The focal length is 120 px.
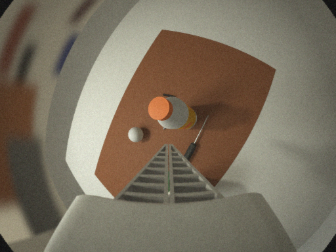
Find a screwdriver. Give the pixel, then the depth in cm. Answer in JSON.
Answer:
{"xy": [193, 145], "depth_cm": 26.3}

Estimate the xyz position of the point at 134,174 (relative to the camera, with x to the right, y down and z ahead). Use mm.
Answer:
(-98, 142, 339)

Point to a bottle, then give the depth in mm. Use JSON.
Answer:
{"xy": [177, 115], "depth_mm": 173}

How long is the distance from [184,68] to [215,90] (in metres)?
0.098

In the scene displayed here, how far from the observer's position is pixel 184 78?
11.41 inches

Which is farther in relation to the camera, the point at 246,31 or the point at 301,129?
the point at 246,31

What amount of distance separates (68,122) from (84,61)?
1.368 meters

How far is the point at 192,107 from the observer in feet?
0.921

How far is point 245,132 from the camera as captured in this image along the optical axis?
23.3 cm

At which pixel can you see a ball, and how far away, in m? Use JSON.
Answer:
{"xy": [135, 134], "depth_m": 0.296}

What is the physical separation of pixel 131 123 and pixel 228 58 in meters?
0.317

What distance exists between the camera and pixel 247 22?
21.8 cm

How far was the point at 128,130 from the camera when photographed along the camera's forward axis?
351mm

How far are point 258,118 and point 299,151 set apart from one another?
0.149 metres

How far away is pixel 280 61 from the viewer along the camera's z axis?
0.190 meters

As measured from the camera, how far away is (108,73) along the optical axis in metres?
0.404

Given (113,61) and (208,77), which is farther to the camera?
(113,61)

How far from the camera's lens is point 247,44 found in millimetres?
226

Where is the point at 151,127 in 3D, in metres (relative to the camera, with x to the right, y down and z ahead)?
(-0.042, 0.003, 0.320)
